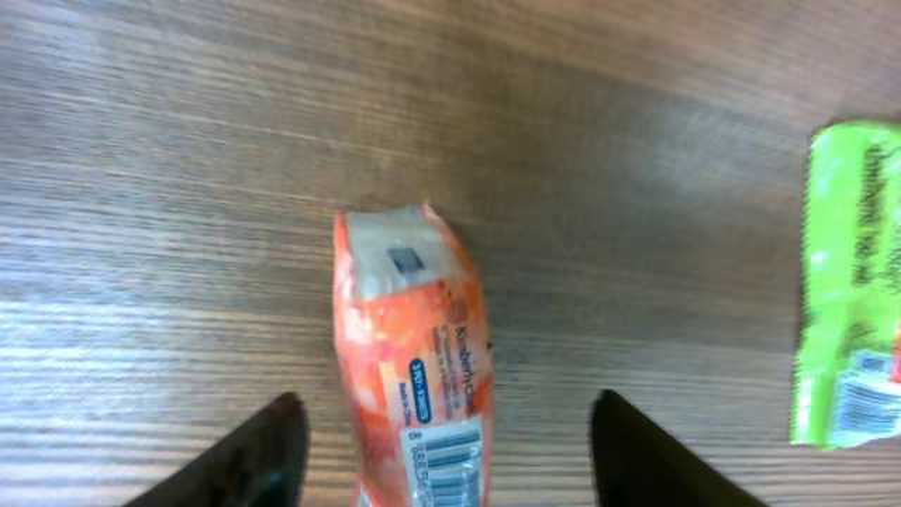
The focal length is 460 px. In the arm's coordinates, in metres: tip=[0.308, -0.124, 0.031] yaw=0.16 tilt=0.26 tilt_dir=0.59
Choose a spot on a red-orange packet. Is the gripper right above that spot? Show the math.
Red-orange packet: at (411, 318)
Where the gripper would land: (446, 416)
Gap right in the picture ≈ -0.007 m
Gap up in the picture ≈ 0.022 m
Picture right, in the arm's axes = (cos(yaw), sin(yaw)) = (cos(0.16), sin(0.16)) = (0.987, 0.159)
Picture up, in the arm's axes = (-sin(yaw), cos(yaw)) = (-0.159, 0.987)
Move = gap right · picture right + gap up · picture up = -0.007 · (0.987, 0.159) + 0.022 · (-0.159, 0.987) = (-0.010, 0.021) m
Goal = tip + move = (0.308, -0.124) + (-0.010, 0.021) = (0.298, -0.103) m
Distance to move = √((-0.010)² + 0.021²) = 0.023 m
Lined up (within 0.02 m)? 0.023 ≥ 0.02, so no
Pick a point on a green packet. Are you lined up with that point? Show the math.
Green packet: at (846, 414)
Where the gripper would land: (446, 416)
Gap right in the picture ≈ 0.174 m
Gap up in the picture ≈ -0.058 m
Picture right, in the arm's axes = (cos(yaw), sin(yaw)) = (cos(0.16), sin(0.16)) = (0.987, 0.159)
Picture up, in the arm's axes = (-sin(yaw), cos(yaw)) = (-0.159, 0.987)
Move = gap right · picture right + gap up · picture up = 0.174 · (0.987, 0.159) + (-0.058) · (-0.159, 0.987) = (0.181, -0.030) m
Goal = tip + move = (0.308, -0.124) + (0.181, -0.030) = (0.489, -0.154) m
Distance to move = √(0.181² + (-0.030)²) = 0.183 m
Lined up (within 0.02 m)? 0.183 ≥ 0.02, so no
